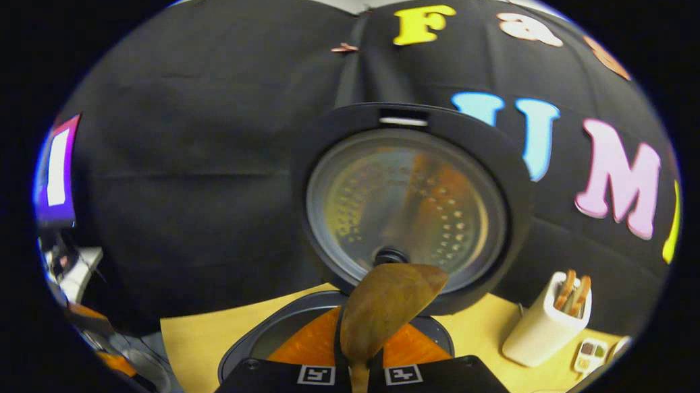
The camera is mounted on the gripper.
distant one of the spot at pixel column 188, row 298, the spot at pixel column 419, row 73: the spot at pixel column 188, row 298
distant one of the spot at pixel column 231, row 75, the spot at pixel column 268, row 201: the spot at pixel column 268, row 201
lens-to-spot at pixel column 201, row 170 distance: 685 millimeters
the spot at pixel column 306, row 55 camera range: 745 millimeters
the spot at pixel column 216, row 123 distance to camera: 667 millimeters
